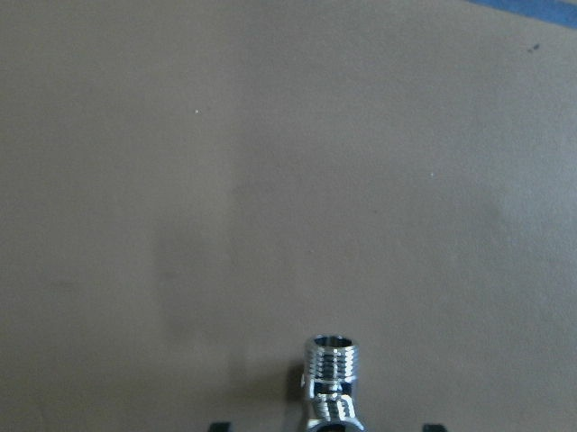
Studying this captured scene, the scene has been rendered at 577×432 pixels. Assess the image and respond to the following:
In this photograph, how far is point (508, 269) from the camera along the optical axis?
0.184 metres

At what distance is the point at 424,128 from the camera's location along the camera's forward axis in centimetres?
18.3

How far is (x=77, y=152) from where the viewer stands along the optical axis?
187 mm

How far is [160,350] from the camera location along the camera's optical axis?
188 mm

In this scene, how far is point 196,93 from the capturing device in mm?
185

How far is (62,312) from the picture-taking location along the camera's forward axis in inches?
7.44

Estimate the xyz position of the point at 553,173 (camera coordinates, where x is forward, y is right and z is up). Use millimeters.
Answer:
(183, 116, 18)

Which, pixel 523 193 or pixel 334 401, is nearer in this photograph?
pixel 334 401

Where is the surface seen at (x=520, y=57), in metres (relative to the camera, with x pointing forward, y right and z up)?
(0.182, 0.101, 0.069)

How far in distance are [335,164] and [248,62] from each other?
2.34 inches

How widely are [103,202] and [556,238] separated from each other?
7.96 inches

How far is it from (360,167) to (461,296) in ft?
0.238

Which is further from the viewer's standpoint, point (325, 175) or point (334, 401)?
point (325, 175)

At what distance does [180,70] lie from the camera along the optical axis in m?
0.185

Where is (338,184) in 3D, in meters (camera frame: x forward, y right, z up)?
(0.185, 0.022, 0.014)

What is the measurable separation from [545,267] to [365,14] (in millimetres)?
137

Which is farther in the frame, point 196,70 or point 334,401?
point 196,70

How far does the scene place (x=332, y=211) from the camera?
18.5 centimetres

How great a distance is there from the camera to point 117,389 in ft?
0.621

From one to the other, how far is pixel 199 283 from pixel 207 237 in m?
0.021

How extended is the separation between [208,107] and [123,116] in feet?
0.126
